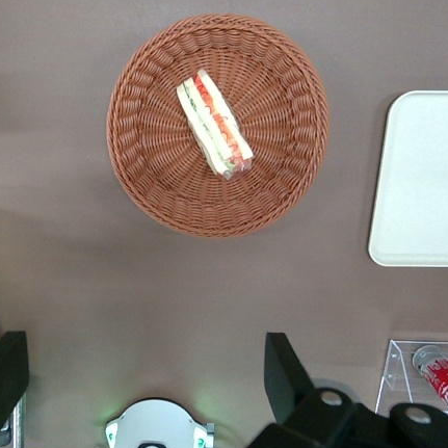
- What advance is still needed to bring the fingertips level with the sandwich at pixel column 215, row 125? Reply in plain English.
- To be level with the sandwich at pixel column 215, row 125, the gripper must still advance 343 millimeters.
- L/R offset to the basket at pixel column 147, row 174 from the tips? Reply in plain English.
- Lining my fingers up with the basket at pixel column 147, row 174 takes a sideways move of 33 millimeters left.
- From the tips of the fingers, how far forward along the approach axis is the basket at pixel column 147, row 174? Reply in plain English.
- Depth-wise, along the approach, the basket at pixel column 147, row 174 lies in front of the fingers by 439 millimeters.
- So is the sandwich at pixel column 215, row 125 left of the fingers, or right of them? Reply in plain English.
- To line up with the sandwich at pixel column 215, row 125, the gripper must shift right.
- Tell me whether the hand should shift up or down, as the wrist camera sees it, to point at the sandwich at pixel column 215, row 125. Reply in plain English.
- In the wrist camera image, pointing straight at the sandwich at pixel column 215, row 125 requires the gripper to move up.
